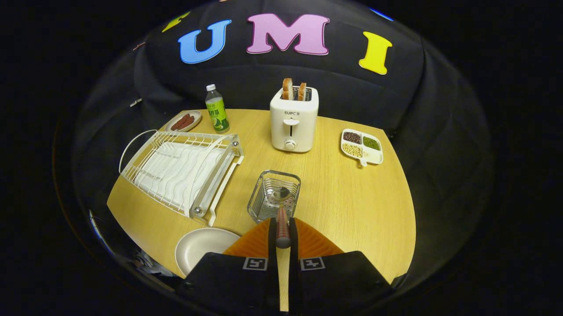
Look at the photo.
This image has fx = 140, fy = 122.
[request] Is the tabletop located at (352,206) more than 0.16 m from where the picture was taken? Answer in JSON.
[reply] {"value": true}
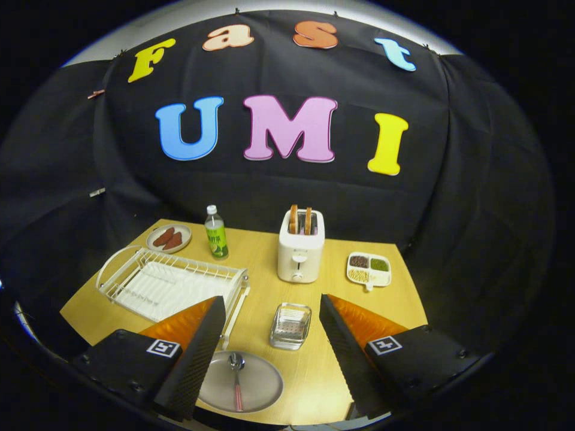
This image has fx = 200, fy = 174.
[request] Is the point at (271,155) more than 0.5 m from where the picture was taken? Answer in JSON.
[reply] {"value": true}
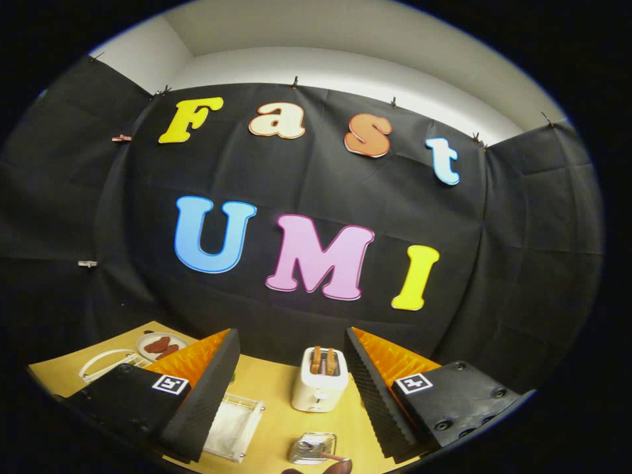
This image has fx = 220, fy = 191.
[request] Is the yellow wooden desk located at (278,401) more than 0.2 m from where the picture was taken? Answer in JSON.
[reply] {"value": true}
